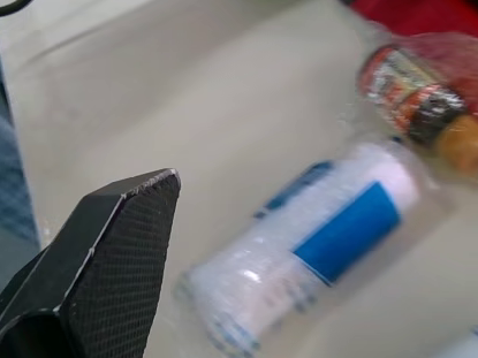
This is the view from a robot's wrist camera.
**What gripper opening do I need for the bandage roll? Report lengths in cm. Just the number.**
4.2

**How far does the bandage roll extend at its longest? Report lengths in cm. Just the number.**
10.5

